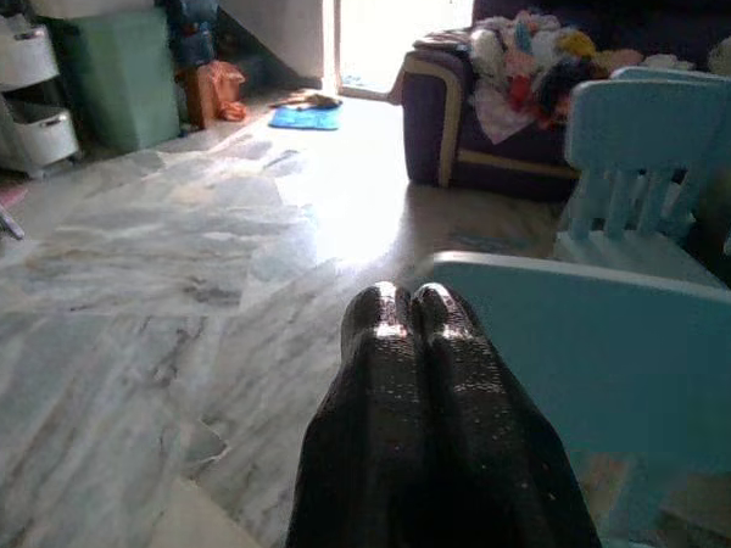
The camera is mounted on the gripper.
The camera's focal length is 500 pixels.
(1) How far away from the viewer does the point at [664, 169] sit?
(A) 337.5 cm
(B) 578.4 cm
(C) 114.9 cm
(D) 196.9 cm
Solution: C
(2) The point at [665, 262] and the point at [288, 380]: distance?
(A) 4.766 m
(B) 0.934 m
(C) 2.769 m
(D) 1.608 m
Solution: B
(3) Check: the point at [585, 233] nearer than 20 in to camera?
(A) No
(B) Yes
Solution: A
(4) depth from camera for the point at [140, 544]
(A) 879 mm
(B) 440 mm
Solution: A
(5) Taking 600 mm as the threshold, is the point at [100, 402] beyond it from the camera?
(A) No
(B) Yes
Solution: B
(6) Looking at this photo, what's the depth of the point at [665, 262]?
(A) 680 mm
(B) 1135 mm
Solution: B
